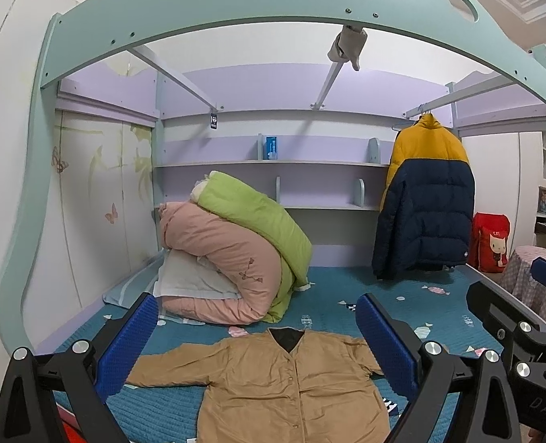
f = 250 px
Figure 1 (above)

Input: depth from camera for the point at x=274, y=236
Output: roughly 100.3 cm
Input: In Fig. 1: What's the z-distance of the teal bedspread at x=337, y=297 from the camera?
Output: roughly 113.3 cm
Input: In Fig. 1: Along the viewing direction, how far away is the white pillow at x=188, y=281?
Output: roughly 91.8 cm
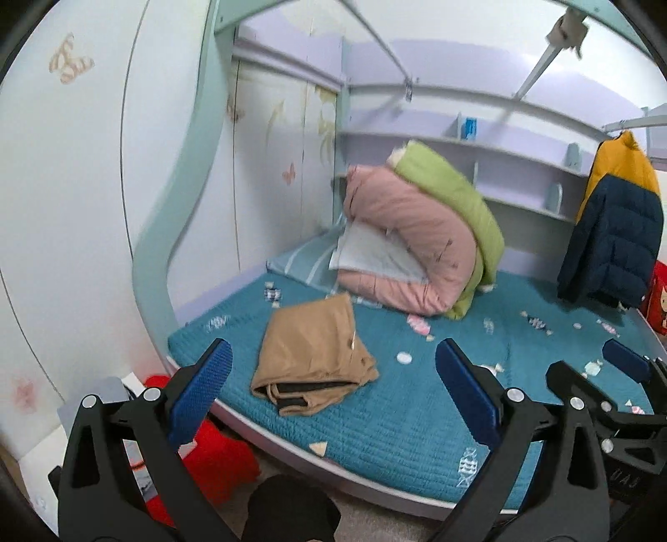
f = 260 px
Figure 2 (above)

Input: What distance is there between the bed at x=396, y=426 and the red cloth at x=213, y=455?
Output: roughly 45.5 cm
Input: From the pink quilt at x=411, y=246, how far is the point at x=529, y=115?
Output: roughly 101.1 cm
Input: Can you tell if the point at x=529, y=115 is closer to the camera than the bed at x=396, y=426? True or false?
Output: false
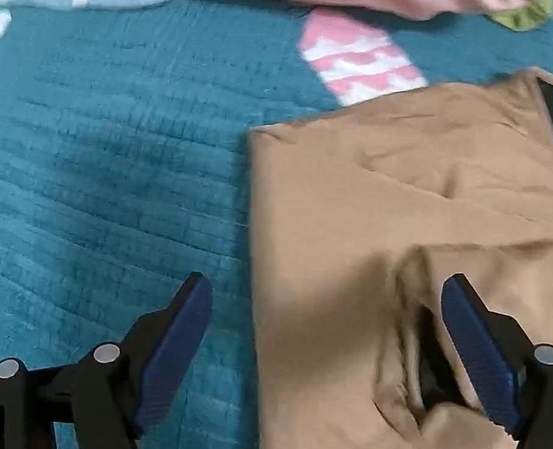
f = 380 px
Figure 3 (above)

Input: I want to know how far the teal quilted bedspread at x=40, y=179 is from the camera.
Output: roughly 20.0 cm
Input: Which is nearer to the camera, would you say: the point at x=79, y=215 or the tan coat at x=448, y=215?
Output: the tan coat at x=448, y=215
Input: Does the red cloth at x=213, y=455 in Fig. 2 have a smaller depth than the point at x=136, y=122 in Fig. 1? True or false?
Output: true
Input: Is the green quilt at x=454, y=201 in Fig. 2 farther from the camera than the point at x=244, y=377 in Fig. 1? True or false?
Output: true
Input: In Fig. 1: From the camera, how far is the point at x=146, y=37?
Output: roughly 42.1 cm
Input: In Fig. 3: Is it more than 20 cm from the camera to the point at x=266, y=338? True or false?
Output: false
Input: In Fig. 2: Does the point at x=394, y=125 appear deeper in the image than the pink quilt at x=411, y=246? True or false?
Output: true
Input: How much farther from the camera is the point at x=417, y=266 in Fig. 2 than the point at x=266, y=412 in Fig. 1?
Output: 35.1 cm
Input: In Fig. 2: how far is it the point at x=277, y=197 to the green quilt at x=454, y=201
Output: roughly 69.4 cm
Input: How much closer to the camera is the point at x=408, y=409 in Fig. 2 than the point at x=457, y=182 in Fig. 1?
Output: 49.6 cm
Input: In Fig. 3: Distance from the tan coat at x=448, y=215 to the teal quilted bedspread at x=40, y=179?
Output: roughly 23.2 cm
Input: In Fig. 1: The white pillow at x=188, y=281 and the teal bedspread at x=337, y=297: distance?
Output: roughly 68.6 cm
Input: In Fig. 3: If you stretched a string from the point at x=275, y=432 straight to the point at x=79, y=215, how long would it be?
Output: roughly 15.1 cm
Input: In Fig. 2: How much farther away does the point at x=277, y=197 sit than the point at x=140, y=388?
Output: roughly 50.5 cm
